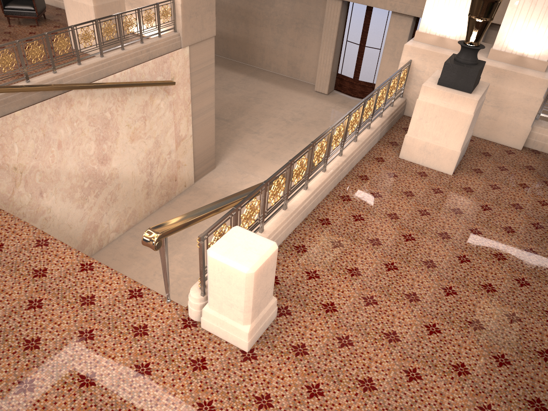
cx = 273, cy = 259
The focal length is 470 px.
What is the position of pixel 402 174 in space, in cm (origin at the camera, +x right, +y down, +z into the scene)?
(158, -104, 580)

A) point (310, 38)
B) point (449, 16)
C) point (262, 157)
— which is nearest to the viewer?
point (449, 16)

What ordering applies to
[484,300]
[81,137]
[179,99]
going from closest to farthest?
[484,300]
[81,137]
[179,99]

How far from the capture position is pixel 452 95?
538cm

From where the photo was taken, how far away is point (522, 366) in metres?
3.73

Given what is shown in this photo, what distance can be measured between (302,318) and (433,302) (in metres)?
1.22

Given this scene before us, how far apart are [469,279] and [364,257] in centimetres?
100

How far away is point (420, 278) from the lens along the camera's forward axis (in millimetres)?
4406

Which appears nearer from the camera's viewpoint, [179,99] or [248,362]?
[248,362]

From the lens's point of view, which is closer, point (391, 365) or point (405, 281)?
point (391, 365)

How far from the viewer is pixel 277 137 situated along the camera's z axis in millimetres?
12594

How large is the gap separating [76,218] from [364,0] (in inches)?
387

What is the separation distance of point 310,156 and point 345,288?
1374 mm

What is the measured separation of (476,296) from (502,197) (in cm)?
190

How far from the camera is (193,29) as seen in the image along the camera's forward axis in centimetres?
860

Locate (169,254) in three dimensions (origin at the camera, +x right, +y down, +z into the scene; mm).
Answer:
(-1945, -96, 8810)

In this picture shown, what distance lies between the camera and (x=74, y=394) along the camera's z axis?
3.24 m

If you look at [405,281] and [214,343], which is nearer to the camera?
[214,343]

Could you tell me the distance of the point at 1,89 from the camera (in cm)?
573

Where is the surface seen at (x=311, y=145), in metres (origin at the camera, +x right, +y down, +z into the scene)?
(0.36, -1.10, 4.54)

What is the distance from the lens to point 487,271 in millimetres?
4565

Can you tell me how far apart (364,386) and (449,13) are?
213 inches

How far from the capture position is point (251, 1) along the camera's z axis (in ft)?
49.6
